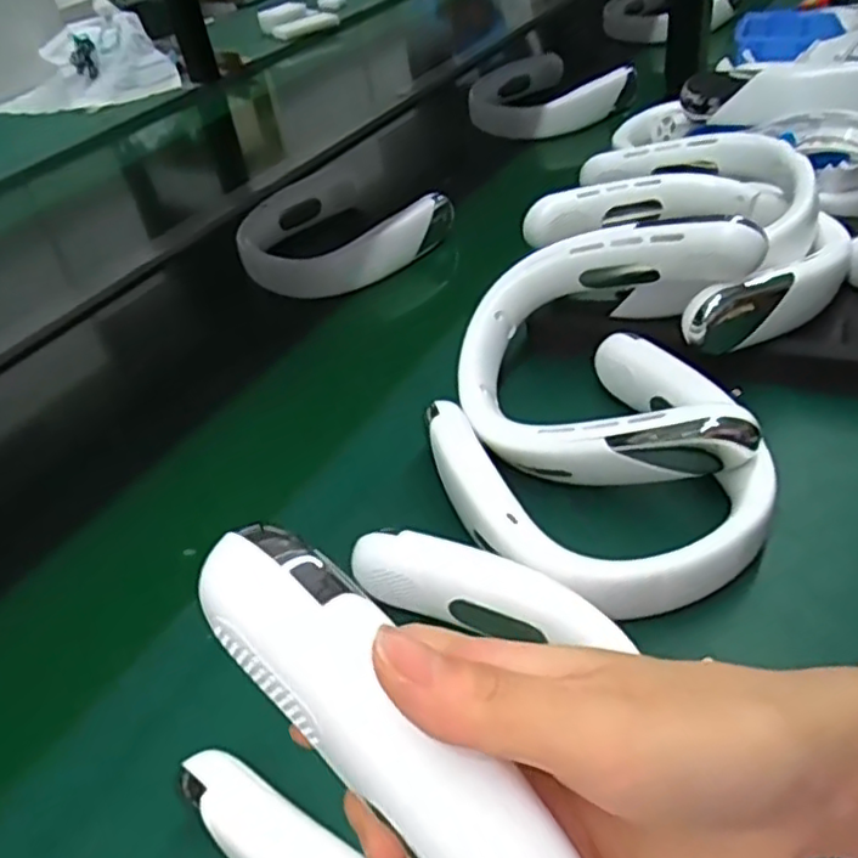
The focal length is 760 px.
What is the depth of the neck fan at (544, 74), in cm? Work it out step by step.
Endpoints: (468, 112), (635, 76)
Actual span ≈ 24.3 cm
Apparent span = sqrt((635 - 468)^2 + (112 - 76)^2) = 171 px
Distance = focal length * actual span / apparent span = 760 * 24.3 / 171 = 108.0 cm
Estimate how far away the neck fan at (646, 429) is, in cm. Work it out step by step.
Endpoints: (463, 408), (749, 410)
Actual span ≈ 19.7 cm
Apparent span = sqrt((749 - 463)^2 + (410 - 408)^2) = 286 px
Distance = focal length * actual span / apparent span = 760 * 19.7 / 286 = 52.3 cm
